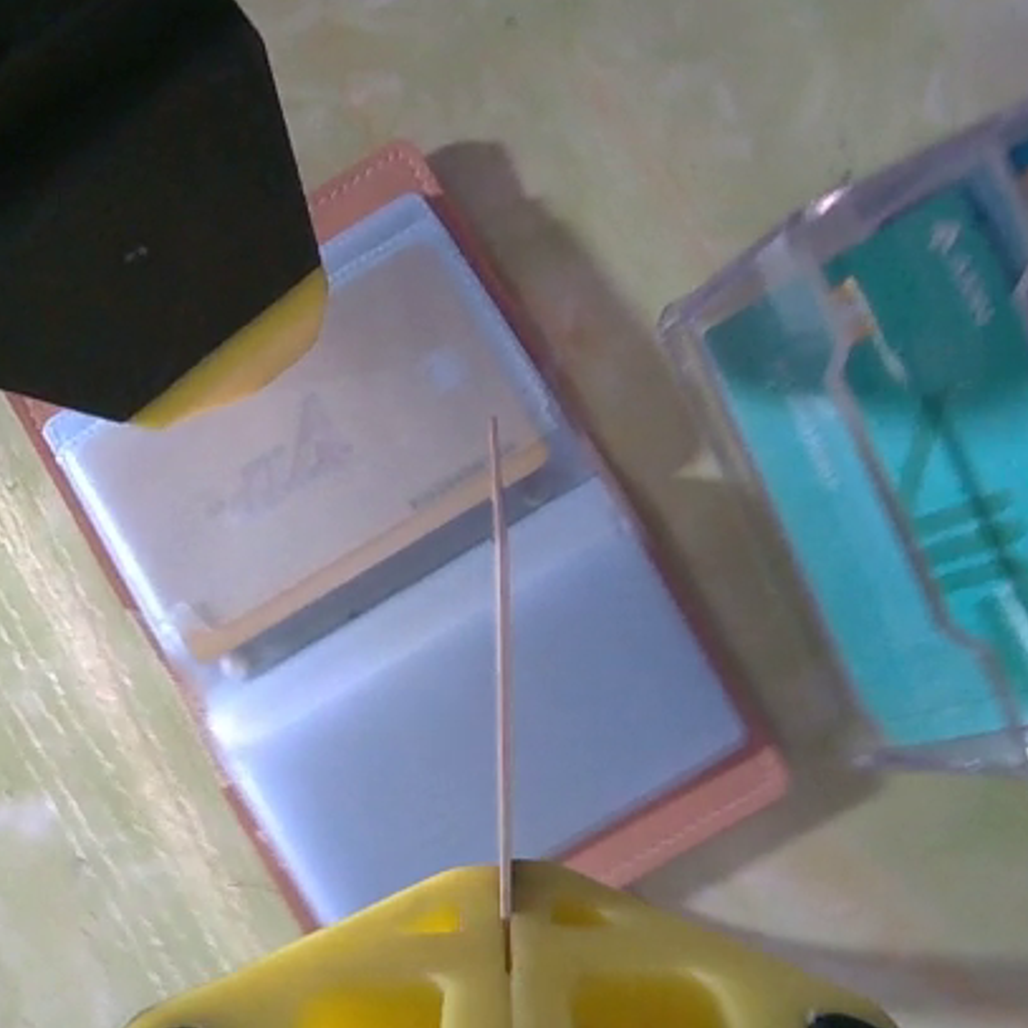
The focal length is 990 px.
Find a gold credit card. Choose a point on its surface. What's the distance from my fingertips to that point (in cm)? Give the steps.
Where the fingertips would meet: at (505, 914), depth ≈ 9.3 cm
Gold credit card: at (236, 514), depth ≈ 20.5 cm
Forward = object depth - fingertip depth = 20.5 - 9.3 = 11.2 cm
Right of the fingertips ≈ -5.4 cm
Down from the fingertips ≈ -4.0 cm
Total distance = √(forward² + right² + down²) = √(11.2² + (-5.4)² + (-4.0)²) = 13.1 cm
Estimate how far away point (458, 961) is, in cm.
7.2
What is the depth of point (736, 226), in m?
0.211
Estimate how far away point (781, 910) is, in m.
0.207
